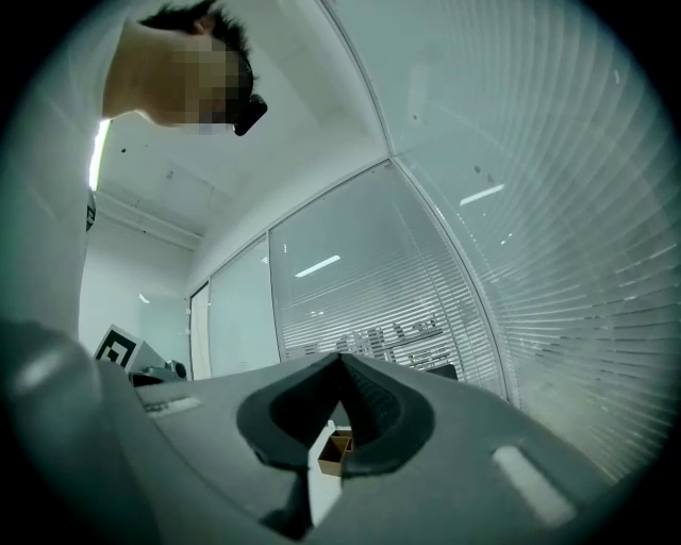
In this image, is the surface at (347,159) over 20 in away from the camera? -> yes
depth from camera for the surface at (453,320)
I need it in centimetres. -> 65.8 cm
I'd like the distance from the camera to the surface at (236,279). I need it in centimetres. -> 137.3 cm
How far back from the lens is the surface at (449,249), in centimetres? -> 74.0 cm
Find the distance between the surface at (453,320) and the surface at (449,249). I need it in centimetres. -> 36.1 cm
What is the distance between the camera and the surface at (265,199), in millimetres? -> 1499 mm
